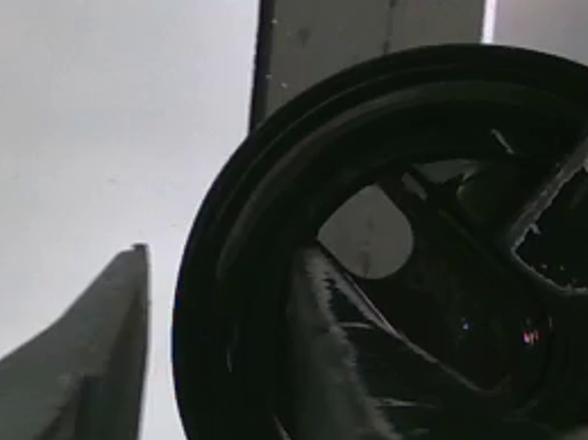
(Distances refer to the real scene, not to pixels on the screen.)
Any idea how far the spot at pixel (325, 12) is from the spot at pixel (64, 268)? 5.9 in
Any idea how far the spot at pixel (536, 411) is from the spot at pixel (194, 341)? 2.3 in
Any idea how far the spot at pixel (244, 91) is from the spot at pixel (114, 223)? 2.9 in
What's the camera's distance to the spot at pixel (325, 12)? 14.5 in
